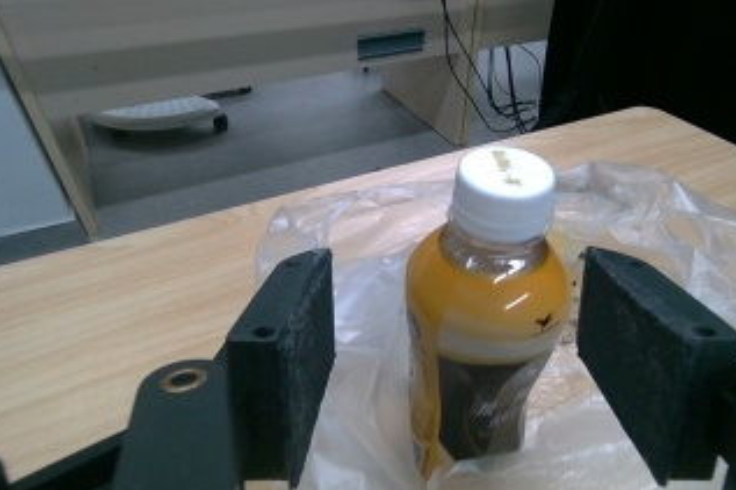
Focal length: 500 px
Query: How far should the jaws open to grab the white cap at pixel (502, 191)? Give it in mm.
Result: 29 mm wide.
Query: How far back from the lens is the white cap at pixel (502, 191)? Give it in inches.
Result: 5.6 in from the camera.
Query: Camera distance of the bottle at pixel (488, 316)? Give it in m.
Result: Somewhere near 0.155 m.
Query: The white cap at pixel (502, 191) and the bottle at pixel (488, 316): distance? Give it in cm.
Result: Around 3.9 cm, point to point.
